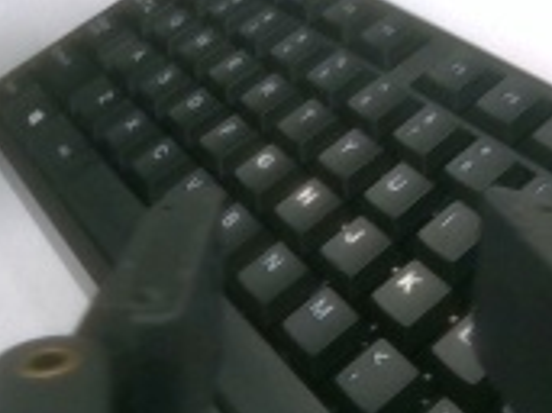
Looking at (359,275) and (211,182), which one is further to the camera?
(211,182)

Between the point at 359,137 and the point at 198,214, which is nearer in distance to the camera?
the point at 198,214

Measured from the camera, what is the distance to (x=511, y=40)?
0.234m

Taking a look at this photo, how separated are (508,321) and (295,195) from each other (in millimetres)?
101

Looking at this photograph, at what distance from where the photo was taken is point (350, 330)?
0.157 m

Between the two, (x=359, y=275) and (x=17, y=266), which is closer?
(x=359, y=275)

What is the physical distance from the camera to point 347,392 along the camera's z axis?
0.486ft

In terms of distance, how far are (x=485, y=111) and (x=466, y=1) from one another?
0.084 metres

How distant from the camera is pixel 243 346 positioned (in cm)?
16.3

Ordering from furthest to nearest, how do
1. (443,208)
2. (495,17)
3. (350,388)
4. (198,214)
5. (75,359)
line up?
1. (495,17)
2. (443,208)
3. (350,388)
4. (198,214)
5. (75,359)

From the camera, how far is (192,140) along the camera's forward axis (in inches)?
8.39

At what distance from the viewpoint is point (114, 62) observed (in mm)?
242

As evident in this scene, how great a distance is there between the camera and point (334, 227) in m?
0.178

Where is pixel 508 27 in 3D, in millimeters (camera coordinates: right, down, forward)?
(80, -61, 238)

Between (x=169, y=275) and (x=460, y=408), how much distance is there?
0.091 metres

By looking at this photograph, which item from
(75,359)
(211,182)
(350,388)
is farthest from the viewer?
(211,182)

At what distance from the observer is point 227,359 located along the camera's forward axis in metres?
0.162

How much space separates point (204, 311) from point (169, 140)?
132 millimetres

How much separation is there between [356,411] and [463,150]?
0.251 feet

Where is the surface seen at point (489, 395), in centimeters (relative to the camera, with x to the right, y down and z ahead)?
(4.3, 3.8, 14.1)

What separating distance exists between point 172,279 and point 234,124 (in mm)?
133

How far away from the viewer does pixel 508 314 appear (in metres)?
0.088

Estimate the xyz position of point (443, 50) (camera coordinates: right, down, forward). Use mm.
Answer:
(50, -47, 208)
